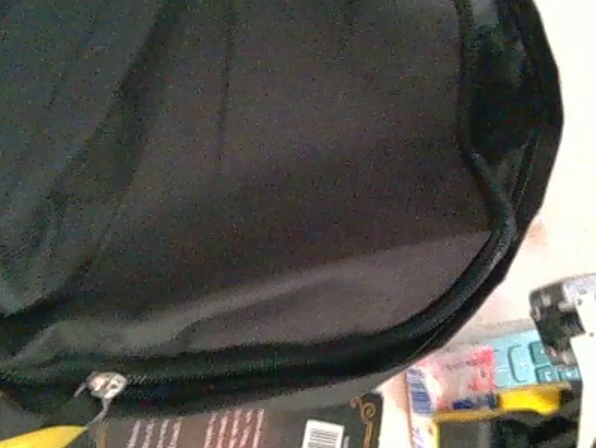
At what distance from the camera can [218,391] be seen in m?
0.20

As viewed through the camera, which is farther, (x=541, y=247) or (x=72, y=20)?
(x=541, y=247)

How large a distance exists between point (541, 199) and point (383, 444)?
0.17 m

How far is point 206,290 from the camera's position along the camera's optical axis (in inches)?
8.06

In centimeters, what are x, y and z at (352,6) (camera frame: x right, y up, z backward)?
(2.7, 10.8, -29.6)

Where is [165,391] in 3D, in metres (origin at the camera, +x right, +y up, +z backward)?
(-0.045, -0.057, -0.201)

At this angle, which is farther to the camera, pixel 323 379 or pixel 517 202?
pixel 517 202

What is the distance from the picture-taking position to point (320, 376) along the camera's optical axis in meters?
0.22

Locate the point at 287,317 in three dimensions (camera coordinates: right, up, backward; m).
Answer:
(-0.004, -0.034, -0.217)

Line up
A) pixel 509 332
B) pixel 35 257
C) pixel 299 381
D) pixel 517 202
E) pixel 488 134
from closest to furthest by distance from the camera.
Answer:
pixel 35 257 → pixel 299 381 → pixel 517 202 → pixel 488 134 → pixel 509 332

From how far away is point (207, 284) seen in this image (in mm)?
207

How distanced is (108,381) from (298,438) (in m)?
0.15

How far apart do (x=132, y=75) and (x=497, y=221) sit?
0.16 meters

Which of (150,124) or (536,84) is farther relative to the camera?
(536,84)

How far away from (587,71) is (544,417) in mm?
340

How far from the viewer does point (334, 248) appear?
229mm

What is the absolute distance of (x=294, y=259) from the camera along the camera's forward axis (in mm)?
223

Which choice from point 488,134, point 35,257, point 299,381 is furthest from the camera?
point 488,134

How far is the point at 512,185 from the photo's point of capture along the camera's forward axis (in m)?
0.29

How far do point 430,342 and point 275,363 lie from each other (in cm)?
6.7

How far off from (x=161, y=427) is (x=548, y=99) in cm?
25.4

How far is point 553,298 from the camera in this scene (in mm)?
263

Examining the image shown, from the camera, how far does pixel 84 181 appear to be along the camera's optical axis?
0.20 metres
